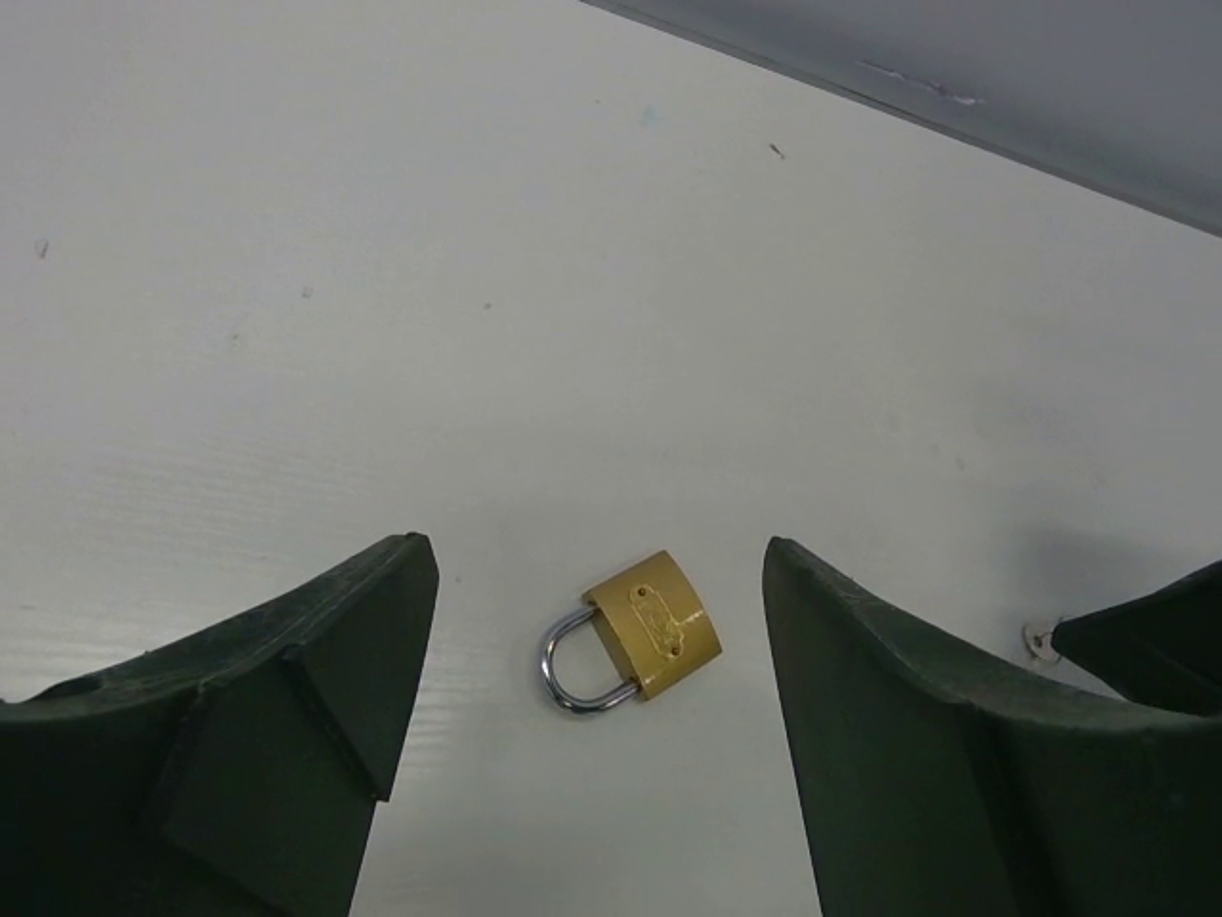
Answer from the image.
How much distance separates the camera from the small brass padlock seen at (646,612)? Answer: Looks like 29.1 cm.
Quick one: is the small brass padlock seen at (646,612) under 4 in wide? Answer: yes
